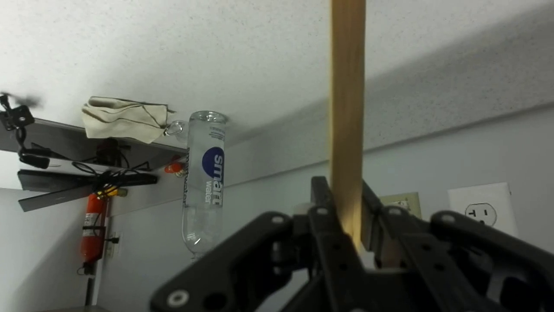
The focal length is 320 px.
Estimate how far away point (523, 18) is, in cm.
36.8
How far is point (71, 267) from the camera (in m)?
1.437
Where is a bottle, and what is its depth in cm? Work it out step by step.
Pixel: (202, 192)
Edge pixels: (184, 184), (222, 186)
Apparent size = sqrt((222 - 184)**2 + (186 - 184)**2) = 38 px
Real size ~ 6.9 cm
Depth = focal length * real size / apparent size = 320 * 6.9 / 38 = 58.1 cm
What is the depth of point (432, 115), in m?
0.454
